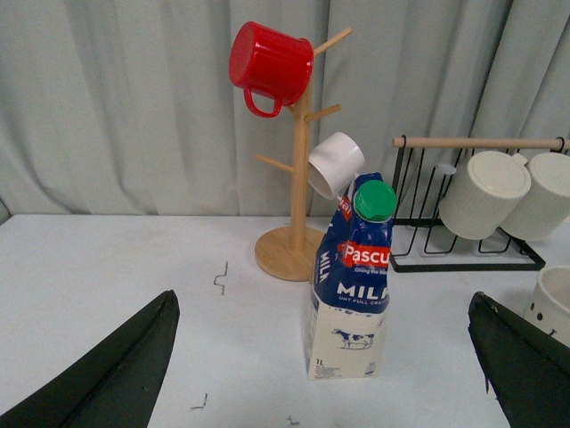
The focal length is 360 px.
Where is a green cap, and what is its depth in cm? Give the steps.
Pixel: (375, 198)
Edge pixels: (357, 191), (393, 210)
Size in the image = √((393 - 357)² + (210 - 191)²) = 41 px
True size ≈ 3.0 cm
Depth = focal length × true size / size in the image = 360 × 3.0 / 41 = 26.3 cm
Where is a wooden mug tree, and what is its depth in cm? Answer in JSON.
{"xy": [286, 250], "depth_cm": 52.6}
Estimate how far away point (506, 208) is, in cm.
42.3
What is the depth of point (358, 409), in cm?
32.9
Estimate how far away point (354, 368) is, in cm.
34.8
